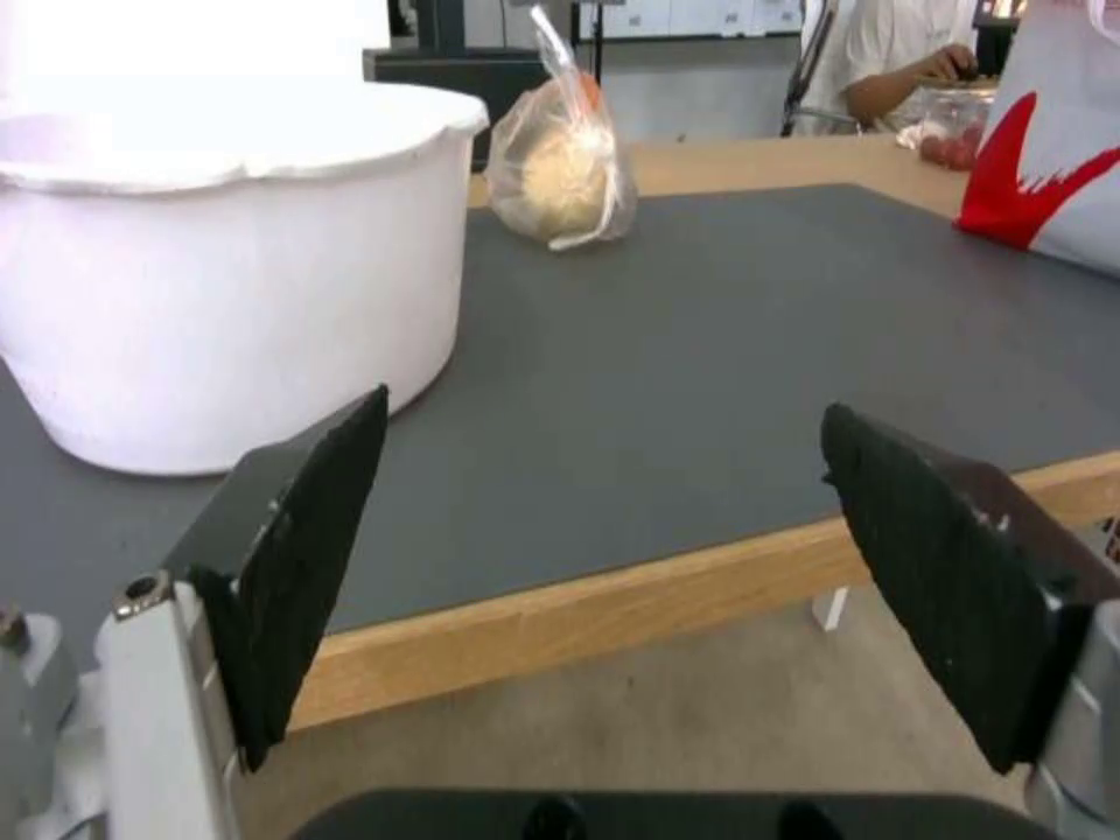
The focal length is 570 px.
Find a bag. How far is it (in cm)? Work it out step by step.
Pixel: (558, 170)
Edges: (489, 154), (606, 110)
Apparent size = sqrt((606 - 489)^2 + (154 - 110)^2) = 125 px
Real size ≈ 9.1 cm
Distance = focal length * real size / apparent size = 570 * 9.1 / 125 = 41.5 cm
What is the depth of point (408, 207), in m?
0.233
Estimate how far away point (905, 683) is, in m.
1.243
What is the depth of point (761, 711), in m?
1.187
